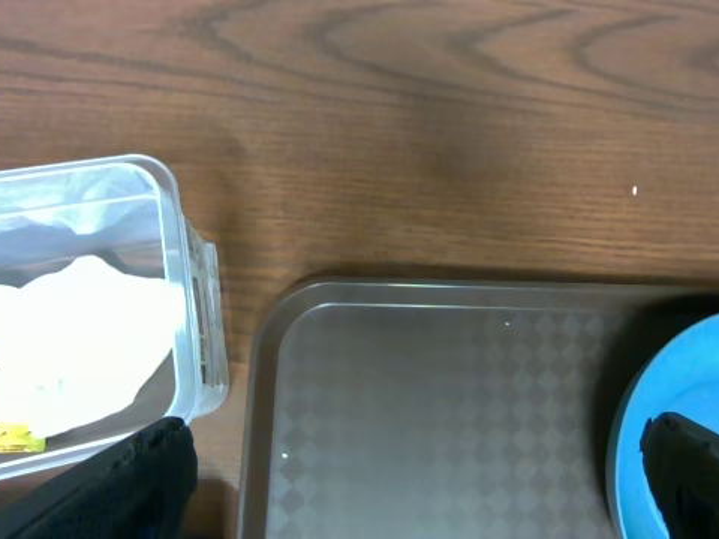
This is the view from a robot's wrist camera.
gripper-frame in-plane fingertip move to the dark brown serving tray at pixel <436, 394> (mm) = right: 14 / down: 133
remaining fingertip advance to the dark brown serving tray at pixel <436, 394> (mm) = 170
